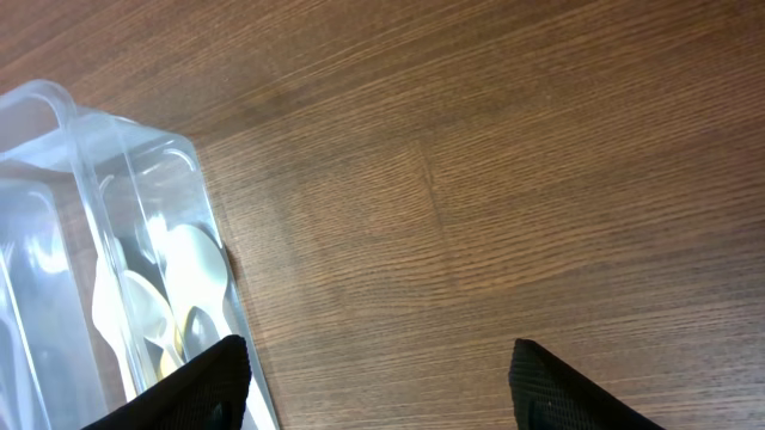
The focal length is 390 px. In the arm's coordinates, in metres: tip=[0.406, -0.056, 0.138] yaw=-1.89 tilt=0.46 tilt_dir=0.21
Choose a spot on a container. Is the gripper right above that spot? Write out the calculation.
Container: at (102, 180)
Where the gripper would land: (437, 262)
Gap right in the picture: about -0.267 m
Gap up in the picture: about 0.052 m
Picture right, in the arm's axes = (cos(yaw), sin(yaw)) = (cos(-1.89), sin(-1.89)) = (-0.314, -0.949)
Picture up, in the arm's axes = (-sin(yaw), cos(yaw)) = (0.949, -0.314)
Move = gap right * picture right + gap up * picture up = -0.267 * (-0.314, -0.949) + 0.052 * (0.949, -0.314) = (0.133, 0.237) m
Goal = tip + move = (0.406, -0.056) + (0.133, 0.237) = (0.539, 0.181) m
Length of the move = sqrt(0.133^2 + 0.237^2) = 0.272 m
Lined up (within 0.02 m)? 0.272 >= 0.02, so no
